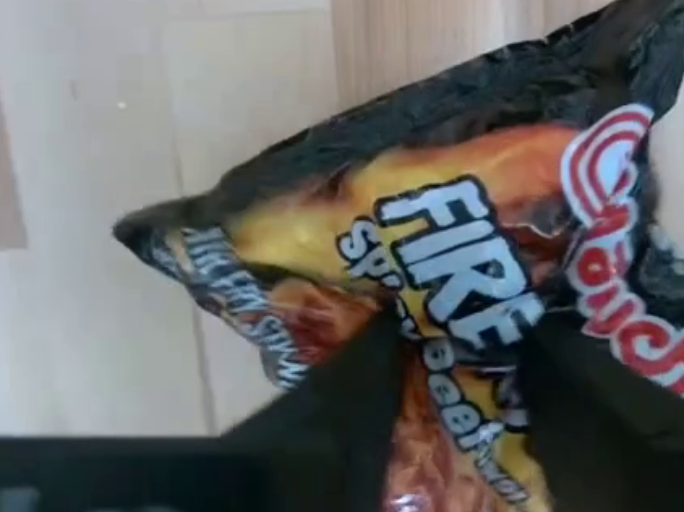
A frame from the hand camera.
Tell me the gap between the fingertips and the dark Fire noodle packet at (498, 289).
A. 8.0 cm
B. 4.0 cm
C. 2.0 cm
C

